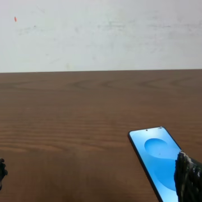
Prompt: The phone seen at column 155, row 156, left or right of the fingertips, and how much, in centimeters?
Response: 10.5 centimeters right

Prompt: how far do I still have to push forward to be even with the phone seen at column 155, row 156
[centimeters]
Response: about 15.6 centimeters

